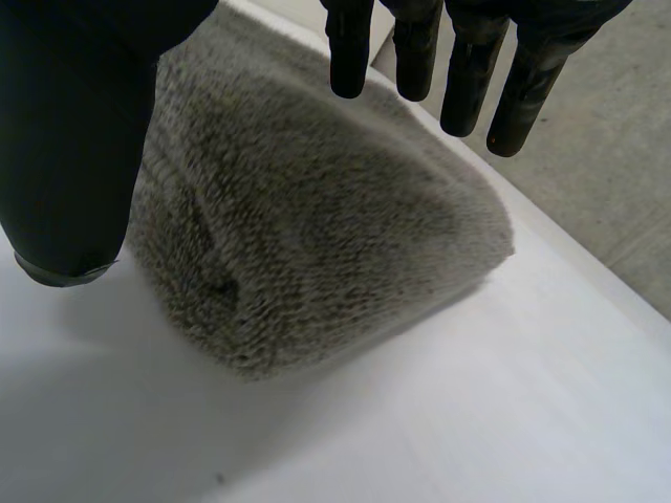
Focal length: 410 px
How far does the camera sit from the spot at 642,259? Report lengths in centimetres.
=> That's 53.5 cm.
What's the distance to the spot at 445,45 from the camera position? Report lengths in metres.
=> 0.732 m or so.
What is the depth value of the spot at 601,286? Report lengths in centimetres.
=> Its depth is about 45.3 cm.
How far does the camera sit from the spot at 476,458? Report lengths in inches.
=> It's 6.1 in away.
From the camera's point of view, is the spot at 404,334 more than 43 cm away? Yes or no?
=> No
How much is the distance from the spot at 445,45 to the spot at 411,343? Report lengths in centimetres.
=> I get 69.9 cm.
